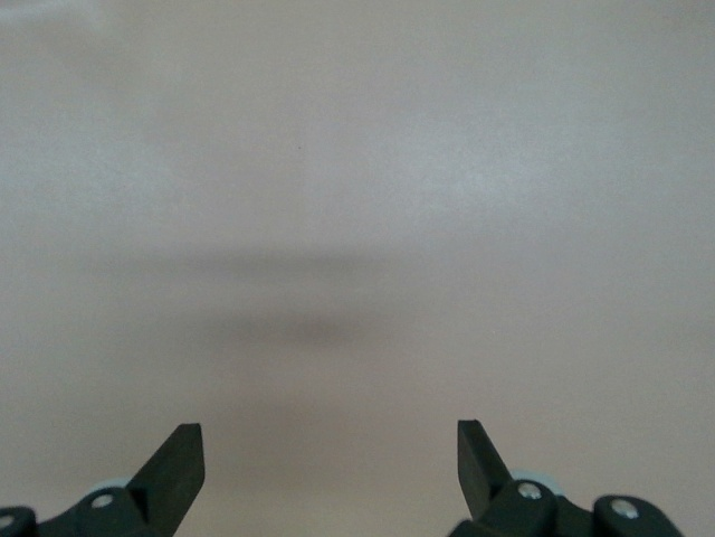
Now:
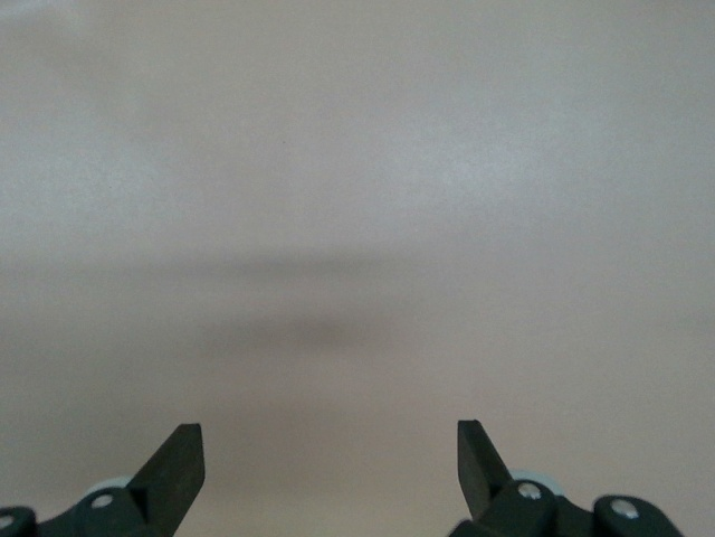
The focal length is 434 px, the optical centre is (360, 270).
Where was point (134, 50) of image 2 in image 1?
[153, 52]
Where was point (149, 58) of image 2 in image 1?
[167, 60]
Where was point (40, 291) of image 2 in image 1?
[51, 287]
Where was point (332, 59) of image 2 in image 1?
[349, 67]
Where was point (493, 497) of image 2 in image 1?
on the gripper
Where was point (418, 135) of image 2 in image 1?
[432, 145]
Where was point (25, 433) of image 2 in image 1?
[31, 428]
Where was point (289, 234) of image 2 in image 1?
[302, 238]
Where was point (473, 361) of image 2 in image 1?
[479, 369]
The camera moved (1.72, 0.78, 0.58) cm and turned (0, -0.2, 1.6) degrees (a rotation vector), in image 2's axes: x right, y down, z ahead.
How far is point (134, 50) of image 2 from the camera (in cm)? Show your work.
Same point in image 1: (153, 52)
Lens distortion: small
Corrected for the turn = (153, 52) rotated by (0, 0.2, -1.6) degrees = (149, 58)
Disparity in x = 149 − 134 = 15 px
Pixels from centre = 149 − 360 = -211 px
Depth = (focal length × move right − pixels from centre × move ahead) / disparity = (434 × 1.72 − (-211) × 0.58) / 15 = (746.48 − (-122.38)) / 15 = 868.86 / 15 = 57.9 cm
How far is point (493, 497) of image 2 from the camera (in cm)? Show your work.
Same point in image 1: it moves with the camera, so can't triangulate
Depth ≈ 11.4 cm
